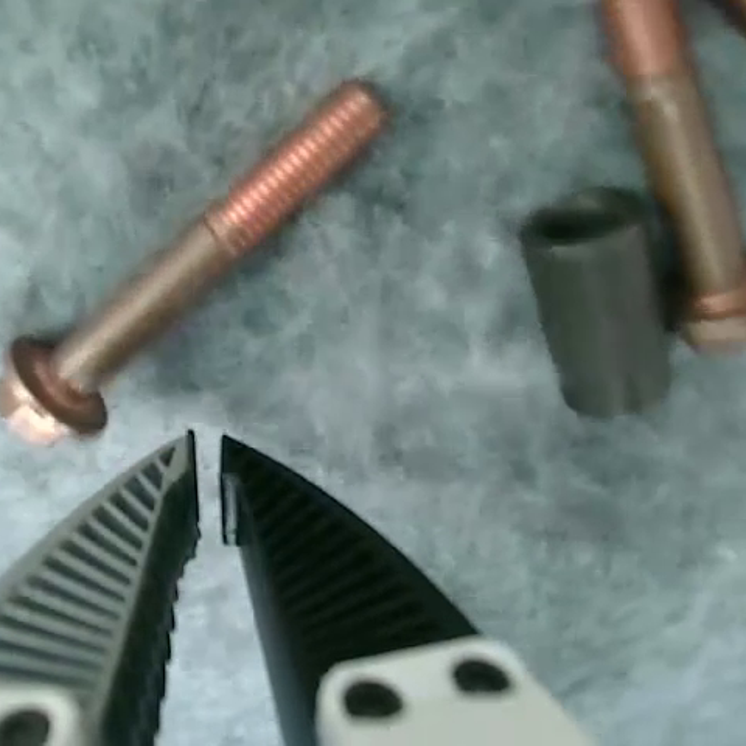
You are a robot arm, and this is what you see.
the loose black sleeve camera depth ... 108 mm
the loose black sleeve tip-to-tip length ... 37 mm
range to the copper bolt ... 111 mm
